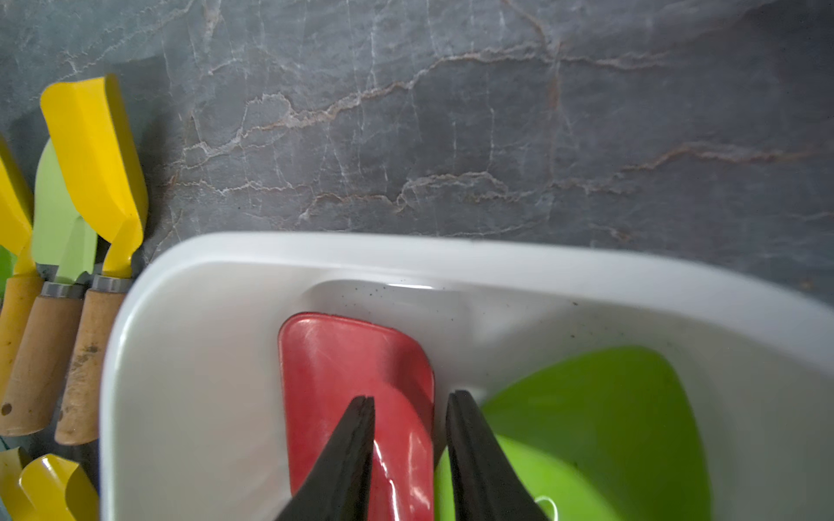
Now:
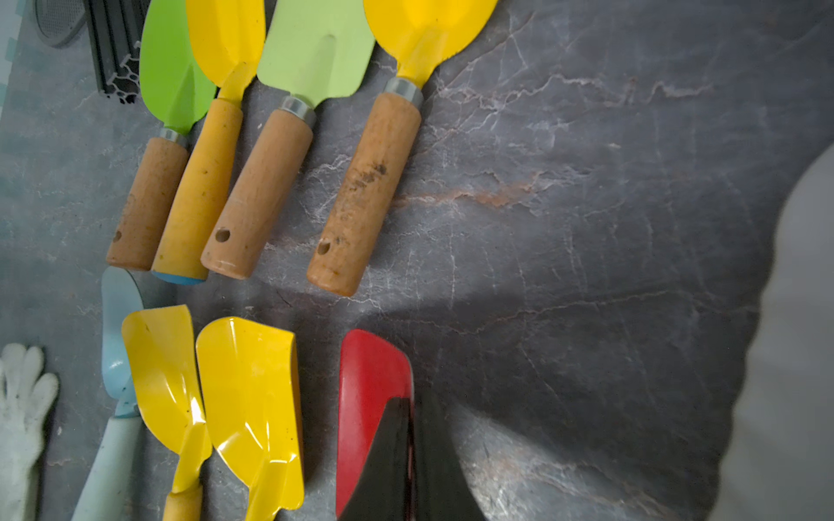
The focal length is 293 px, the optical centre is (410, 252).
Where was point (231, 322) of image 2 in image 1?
[45, 460]
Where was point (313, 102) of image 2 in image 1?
[71, 279]
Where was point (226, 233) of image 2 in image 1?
[8, 407]
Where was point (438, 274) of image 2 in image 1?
hidden
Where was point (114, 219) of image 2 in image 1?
out of view
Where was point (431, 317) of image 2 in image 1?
hidden
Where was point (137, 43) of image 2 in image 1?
out of view
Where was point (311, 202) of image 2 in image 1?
hidden
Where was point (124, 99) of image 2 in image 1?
out of view
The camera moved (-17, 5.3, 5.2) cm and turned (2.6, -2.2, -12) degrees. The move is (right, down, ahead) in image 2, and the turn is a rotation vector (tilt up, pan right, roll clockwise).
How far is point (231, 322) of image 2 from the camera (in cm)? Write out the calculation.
Same point in image 1: (45, 460)
Lens distortion: small, but non-square pixels can throw off triangulation
Estimated depth ≈ 15.0 cm
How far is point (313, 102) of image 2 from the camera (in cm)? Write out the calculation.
Same point in image 1: (71, 279)
Lens distortion: small, but non-square pixels can throw off triangulation
Estimated depth ≈ 15.5 cm
